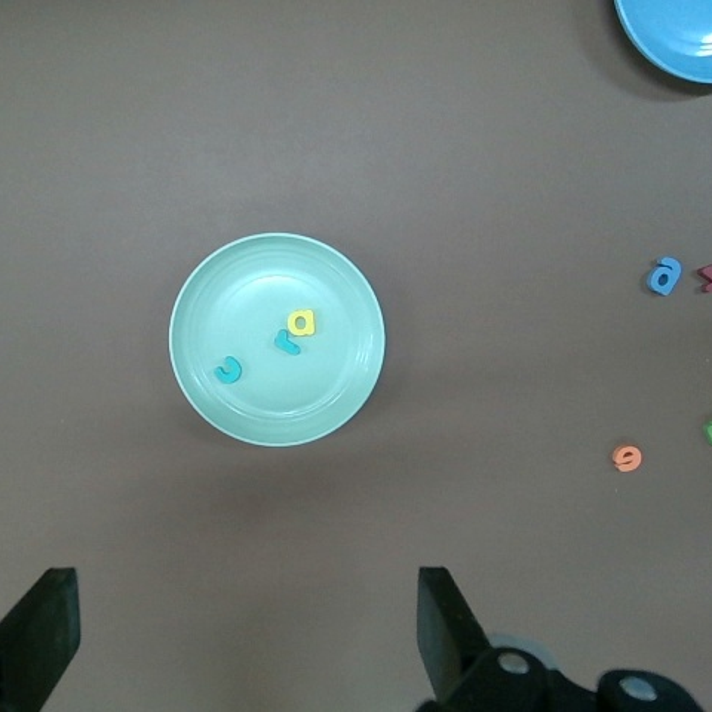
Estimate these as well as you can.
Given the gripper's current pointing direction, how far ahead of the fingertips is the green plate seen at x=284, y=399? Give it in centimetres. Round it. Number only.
39

